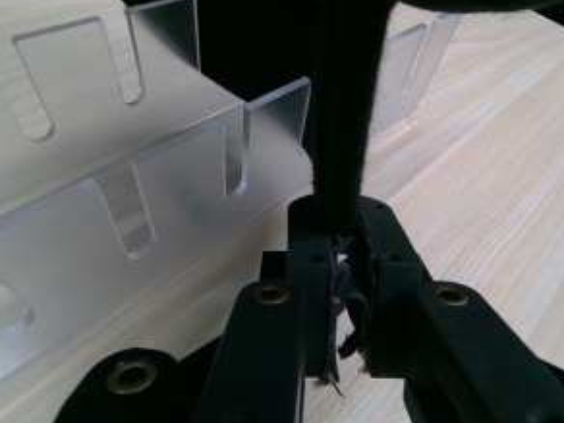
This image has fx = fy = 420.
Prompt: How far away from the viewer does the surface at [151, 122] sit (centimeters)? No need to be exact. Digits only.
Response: 19

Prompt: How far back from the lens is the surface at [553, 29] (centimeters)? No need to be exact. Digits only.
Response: 38

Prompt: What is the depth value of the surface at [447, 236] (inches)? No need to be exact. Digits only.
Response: 8

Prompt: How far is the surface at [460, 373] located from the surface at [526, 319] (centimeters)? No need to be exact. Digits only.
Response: 15

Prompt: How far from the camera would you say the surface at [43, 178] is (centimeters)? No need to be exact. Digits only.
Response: 17

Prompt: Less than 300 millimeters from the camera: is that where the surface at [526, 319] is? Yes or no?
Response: Yes

